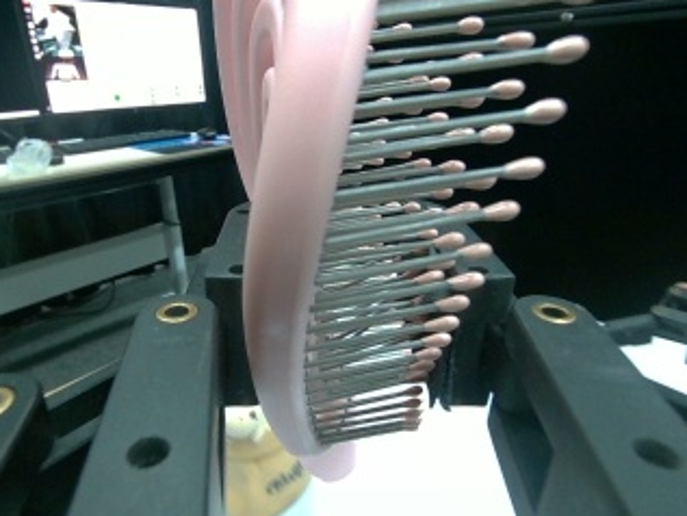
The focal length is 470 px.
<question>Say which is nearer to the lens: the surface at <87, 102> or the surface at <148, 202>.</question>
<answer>surface at <87, 102></answer>
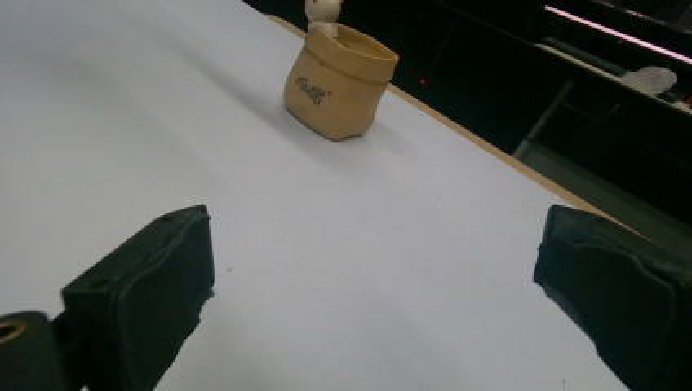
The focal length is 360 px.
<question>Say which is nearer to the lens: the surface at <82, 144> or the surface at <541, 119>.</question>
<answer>surface at <82, 144></answer>
